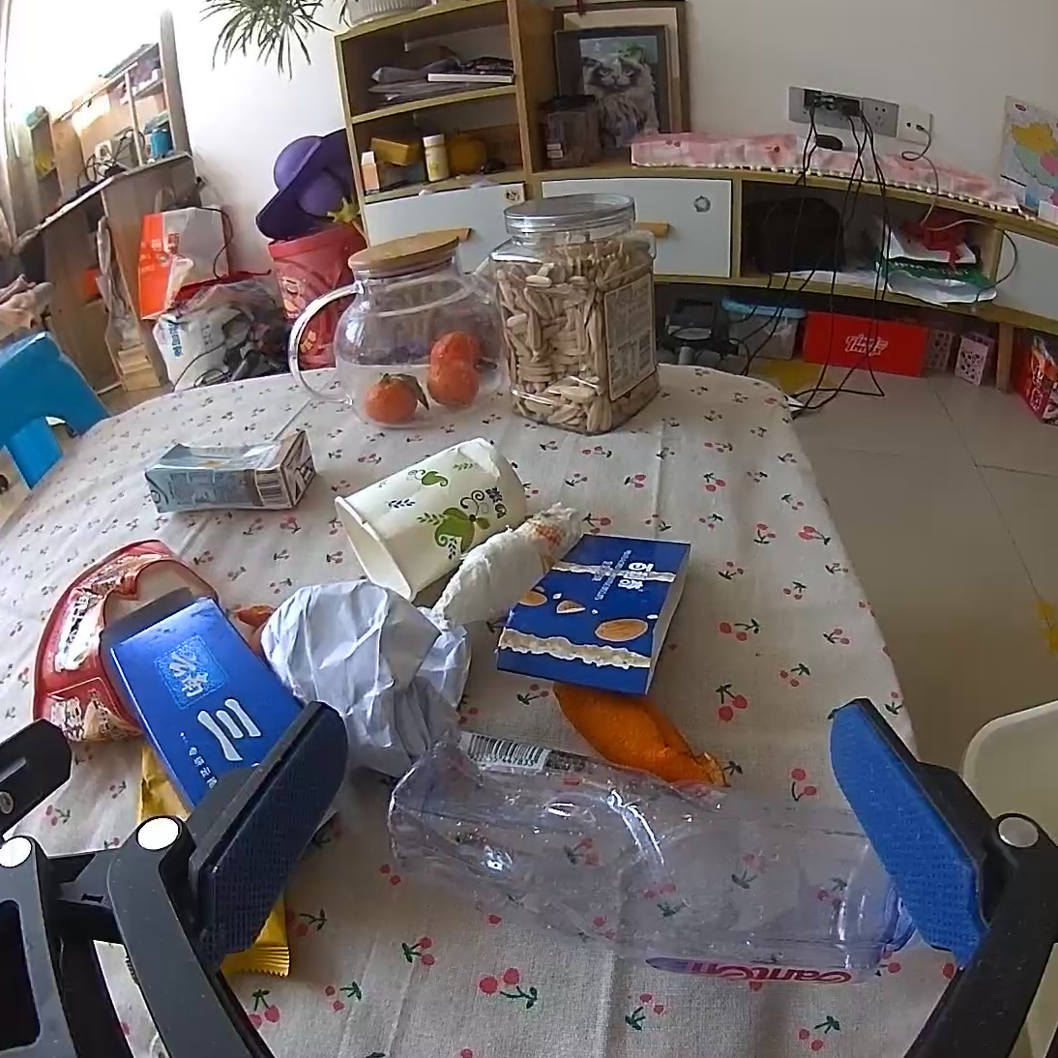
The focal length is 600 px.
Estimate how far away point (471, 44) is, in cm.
99.9
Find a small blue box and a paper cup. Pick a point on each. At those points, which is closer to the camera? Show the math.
Small blue box: at (594, 620), depth ~ 21.9 cm
Paper cup: at (411, 528), depth ~ 26.1 cm
Depths: 21.9 < 26.1
Closer: small blue box
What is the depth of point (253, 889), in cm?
6.6
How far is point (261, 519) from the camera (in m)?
0.35
